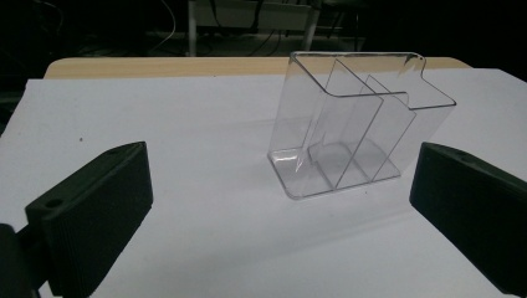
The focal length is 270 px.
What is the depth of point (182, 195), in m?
0.21
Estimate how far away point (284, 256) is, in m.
0.19
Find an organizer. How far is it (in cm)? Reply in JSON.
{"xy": [359, 116], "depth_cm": 18.7}
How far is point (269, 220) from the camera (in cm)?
20.9
